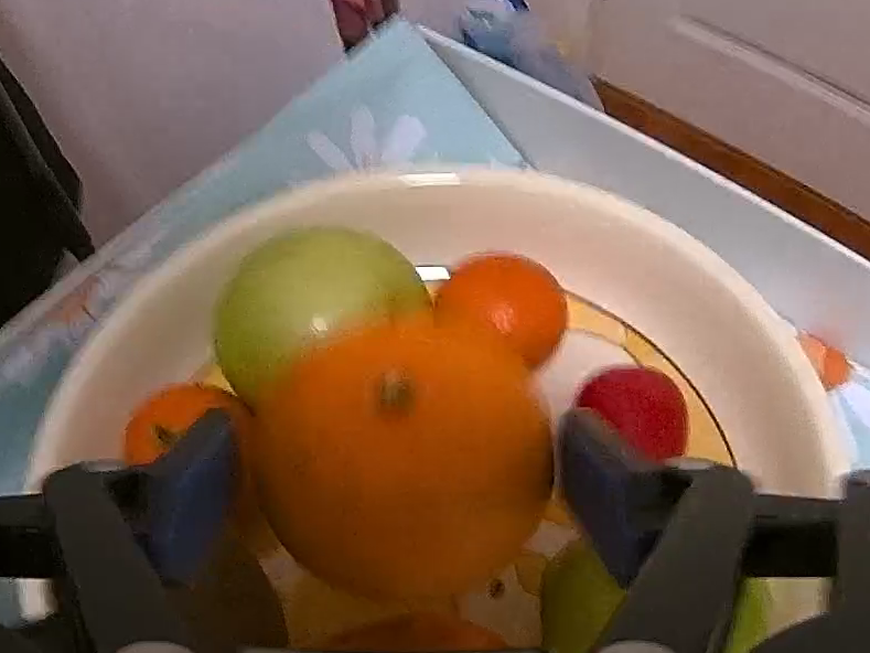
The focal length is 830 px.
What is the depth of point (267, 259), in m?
0.20
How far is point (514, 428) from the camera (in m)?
0.12
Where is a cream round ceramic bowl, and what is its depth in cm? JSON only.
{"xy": [711, 258], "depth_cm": 21.3}
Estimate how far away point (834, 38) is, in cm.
103.3
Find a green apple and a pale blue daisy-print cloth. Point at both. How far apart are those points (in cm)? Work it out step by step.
Green apple: at (302, 303), depth ≈ 19.1 cm
Pale blue daisy-print cloth: at (380, 103), depth ≈ 26.1 cm
Difference in the image plane ≈ 6.0 cm
Depth difference = 26.1 − 19.1 = 7.0 cm
Distance = √(difference in the image plane² + depth difference²) = √(6.0² + 7.0²) = 9.2 cm
